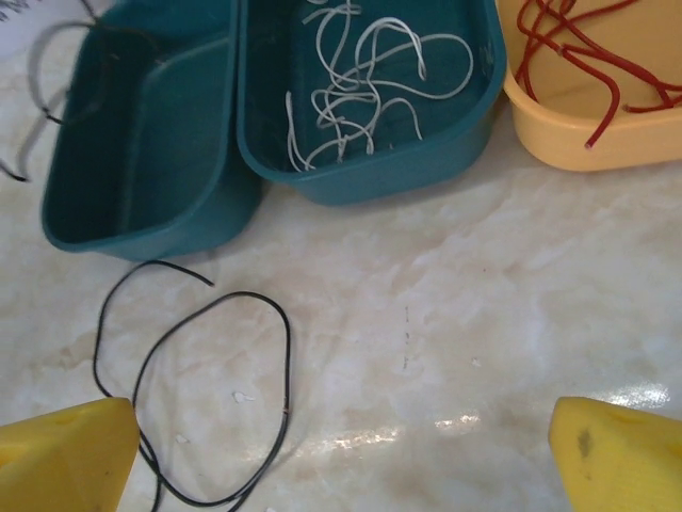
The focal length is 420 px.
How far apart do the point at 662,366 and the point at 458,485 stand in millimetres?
119

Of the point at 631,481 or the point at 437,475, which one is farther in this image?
the point at 437,475

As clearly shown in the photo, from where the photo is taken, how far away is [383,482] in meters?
0.233

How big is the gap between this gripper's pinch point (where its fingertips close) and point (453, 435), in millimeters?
161

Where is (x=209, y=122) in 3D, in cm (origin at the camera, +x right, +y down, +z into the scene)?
(-11.7, -12.2, 36.9)

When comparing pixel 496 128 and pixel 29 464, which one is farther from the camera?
pixel 496 128

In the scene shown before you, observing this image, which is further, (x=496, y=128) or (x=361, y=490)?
(x=496, y=128)

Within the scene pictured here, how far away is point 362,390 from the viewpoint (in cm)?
25.4

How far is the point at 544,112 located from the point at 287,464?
0.794 ft

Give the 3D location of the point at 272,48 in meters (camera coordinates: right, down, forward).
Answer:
(-0.054, -0.166, 0.326)

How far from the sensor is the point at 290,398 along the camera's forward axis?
268 millimetres

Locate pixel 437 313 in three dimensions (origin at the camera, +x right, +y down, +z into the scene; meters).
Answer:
(0.058, 0.032, 0.253)

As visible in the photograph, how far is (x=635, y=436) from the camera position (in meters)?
0.071

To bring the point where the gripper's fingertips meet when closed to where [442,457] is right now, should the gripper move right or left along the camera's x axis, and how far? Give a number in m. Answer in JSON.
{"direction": "right", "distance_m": 0.055}

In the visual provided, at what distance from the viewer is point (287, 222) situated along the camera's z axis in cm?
31.1

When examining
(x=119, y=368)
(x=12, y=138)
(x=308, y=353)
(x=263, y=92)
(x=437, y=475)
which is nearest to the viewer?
(x=437, y=475)

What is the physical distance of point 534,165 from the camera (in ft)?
0.859

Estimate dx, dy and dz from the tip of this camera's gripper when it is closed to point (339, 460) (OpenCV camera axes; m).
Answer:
(-0.002, 0.082, 0.152)

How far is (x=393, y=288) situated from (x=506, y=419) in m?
0.098

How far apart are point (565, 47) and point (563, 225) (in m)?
0.123

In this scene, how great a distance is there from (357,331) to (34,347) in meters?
0.294

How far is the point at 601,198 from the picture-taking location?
242mm

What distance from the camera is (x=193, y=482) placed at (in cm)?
27.1

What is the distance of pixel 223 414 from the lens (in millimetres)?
280

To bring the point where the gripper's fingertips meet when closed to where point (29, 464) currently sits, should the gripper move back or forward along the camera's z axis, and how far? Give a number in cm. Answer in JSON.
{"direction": "back", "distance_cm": 3.0}

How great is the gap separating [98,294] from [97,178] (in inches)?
3.89

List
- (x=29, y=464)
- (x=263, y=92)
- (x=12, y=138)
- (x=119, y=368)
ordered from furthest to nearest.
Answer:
(x=12, y=138)
(x=119, y=368)
(x=263, y=92)
(x=29, y=464)
